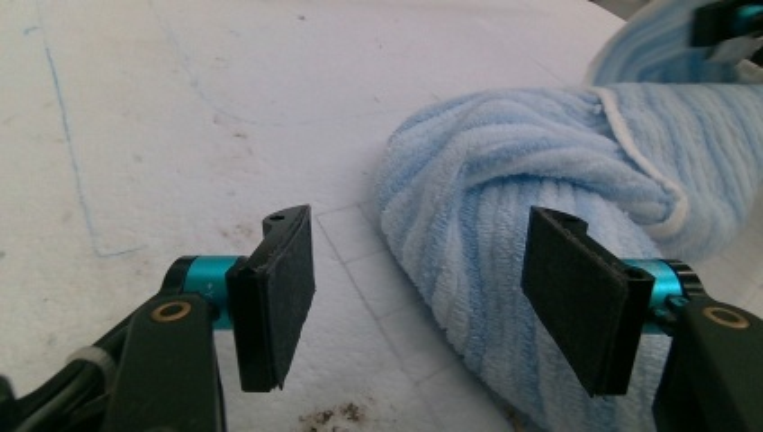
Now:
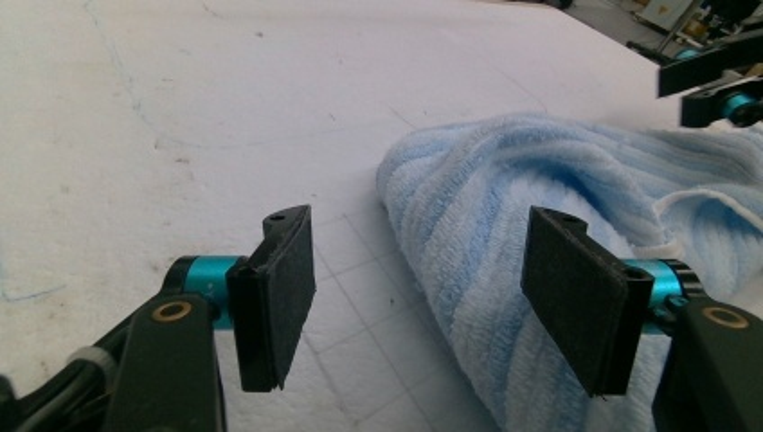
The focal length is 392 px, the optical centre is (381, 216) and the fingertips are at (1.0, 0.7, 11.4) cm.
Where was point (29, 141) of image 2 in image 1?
[102, 112]
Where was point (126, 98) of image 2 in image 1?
[184, 75]
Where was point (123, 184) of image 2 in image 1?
[188, 155]
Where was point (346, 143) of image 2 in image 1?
[391, 125]
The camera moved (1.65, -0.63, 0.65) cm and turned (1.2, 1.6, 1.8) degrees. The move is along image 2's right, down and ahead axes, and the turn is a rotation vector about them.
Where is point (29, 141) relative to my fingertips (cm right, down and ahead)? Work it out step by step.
Same point in image 1: (102, 112)
Lens distortion: small
Without the rotation = (102, 112) rotated by (-1.2, -1.6, -1.8) degrees = (84, 128)
Shift in x = 84 − 29 = 55 px
Pixels from centre = 84 − 381 = -297 px
Depth = (focal length × move right − pixels from centre × move ahead) ÷ shift = (392 × 1.65 − (-297) × 0.65) ÷ 55 = (646.8 − (-193.05)) ÷ 55 = 839.85 ÷ 55 = 15.3 cm
Right of the camera ≈ -13.9 cm
Down from the camera ≈ -3.0 cm
From the fingertips = (right, down, depth) − fingertips = (-13.9, -3.0, 15.3) − (1.0, 0.7, 11.4) = (-14.9, -3.7, 3.9) cm
Between the fingers? no
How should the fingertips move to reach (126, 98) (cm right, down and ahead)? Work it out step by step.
Same point in image 1: (184, 75)
Lens distortion: small
Without the rotation = (184, 75) rotated by (-1.2, -1.6, -1.8) degrees = (167, 89)
Shift in x = 167 − 126 = 41 px
Pixels from centre = 167 − 381 = -214 px
Depth = (focal length × move right − pixels from centre × move ahead) ÷ shift = (392 × 1.65 − (-214) × 0.65) ÷ 41 = (646.8 − (-139.1)) ÷ 41 = 785.9 ÷ 41 = 19.2 cm
Right of the camera = (x − centre x) × depth ÷ focal length = (126 − 381) × 19.2 ÷ 392 = -12.5 cm
Down from the camera = (y − centre y) × depth ÷ focal length = (98 − 216) × 19.2 ÷ 392 = -5.8 cm
From the fingertips = (right, down, depth) − fingertips = (-12.5, -5.8, 19.2) − (1.0, 0.7, 11.4) = (-13.5, -6.5, 7.8) cm
Between the fingers? no
